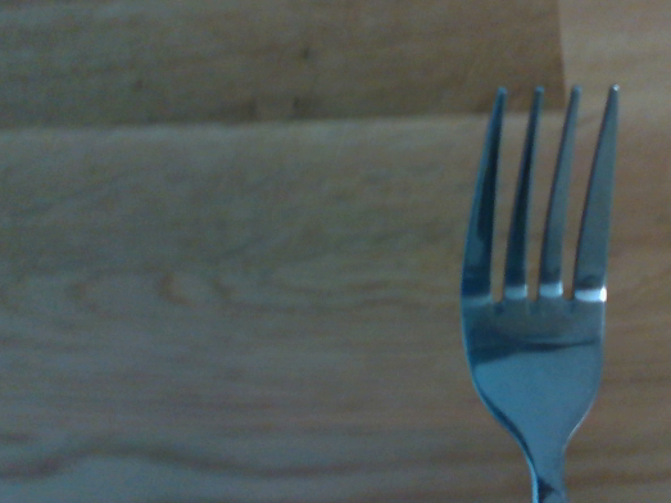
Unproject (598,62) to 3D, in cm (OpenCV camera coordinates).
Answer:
(7.9, -5.7, 23.3)

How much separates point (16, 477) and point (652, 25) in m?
0.23

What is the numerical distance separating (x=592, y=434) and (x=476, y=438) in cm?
3.2

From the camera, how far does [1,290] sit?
239mm

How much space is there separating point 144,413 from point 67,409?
0.90 inches

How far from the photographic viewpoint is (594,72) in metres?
0.23

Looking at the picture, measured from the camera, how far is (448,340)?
0.732 ft

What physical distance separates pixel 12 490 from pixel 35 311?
52 millimetres

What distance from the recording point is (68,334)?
23.5cm

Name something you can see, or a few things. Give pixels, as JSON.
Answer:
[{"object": "fork", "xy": [538, 352]}]

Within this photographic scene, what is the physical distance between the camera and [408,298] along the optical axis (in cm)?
22.6

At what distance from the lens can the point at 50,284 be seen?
0.24m

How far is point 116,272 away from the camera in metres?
0.24

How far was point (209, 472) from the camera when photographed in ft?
0.73

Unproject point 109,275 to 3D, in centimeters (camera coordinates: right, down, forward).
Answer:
(-6.8, 0.7, 23.7)
